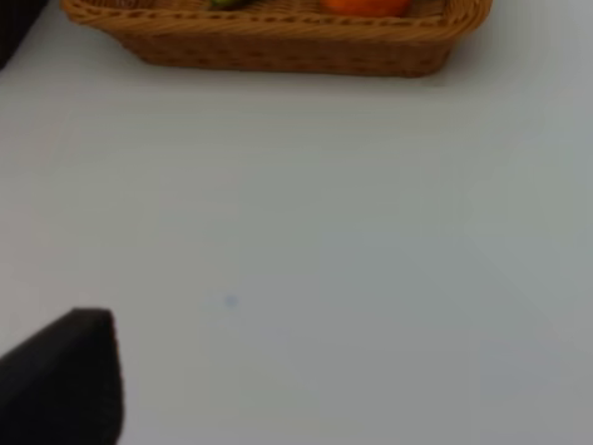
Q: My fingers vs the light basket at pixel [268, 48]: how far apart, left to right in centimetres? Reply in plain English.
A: My estimate is 9.5 centimeters to the left.
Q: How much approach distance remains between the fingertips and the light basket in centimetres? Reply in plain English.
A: Approximately 42.2 centimeters.
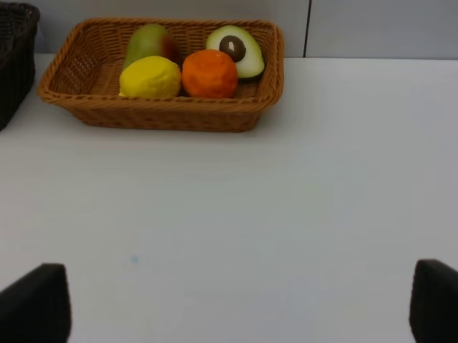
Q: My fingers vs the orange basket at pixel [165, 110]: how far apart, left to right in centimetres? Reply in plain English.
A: My estimate is 7.7 centimeters to the left.
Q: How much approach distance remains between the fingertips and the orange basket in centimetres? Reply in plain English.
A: Approximately 39.4 centimeters.
